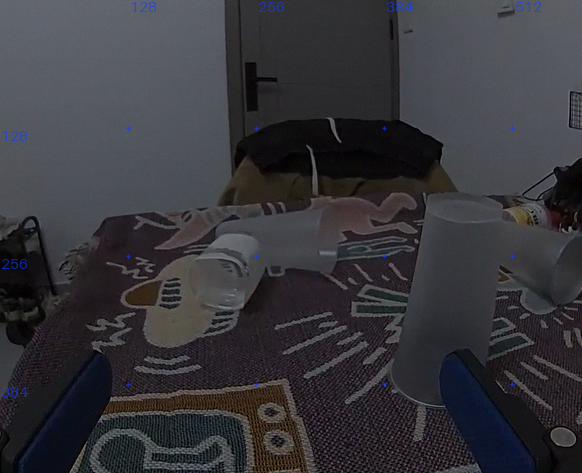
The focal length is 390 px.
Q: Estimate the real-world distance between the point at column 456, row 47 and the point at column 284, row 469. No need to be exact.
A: 1.67 metres
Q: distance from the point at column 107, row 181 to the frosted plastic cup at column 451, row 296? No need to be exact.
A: 1.84 metres
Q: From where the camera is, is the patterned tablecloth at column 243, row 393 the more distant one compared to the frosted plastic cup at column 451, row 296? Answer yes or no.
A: yes
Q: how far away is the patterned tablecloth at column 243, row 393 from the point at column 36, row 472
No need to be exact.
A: 0.25 metres
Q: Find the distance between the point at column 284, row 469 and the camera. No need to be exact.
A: 0.22 metres
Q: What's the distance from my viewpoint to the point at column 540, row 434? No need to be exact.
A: 0.07 metres
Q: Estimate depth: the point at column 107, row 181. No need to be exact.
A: 1.77 metres
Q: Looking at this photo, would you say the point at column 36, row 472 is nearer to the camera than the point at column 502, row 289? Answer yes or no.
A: yes
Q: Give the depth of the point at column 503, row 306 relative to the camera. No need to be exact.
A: 0.40 metres
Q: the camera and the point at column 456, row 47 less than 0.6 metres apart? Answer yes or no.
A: no
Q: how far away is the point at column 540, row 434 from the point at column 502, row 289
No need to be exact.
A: 0.43 metres
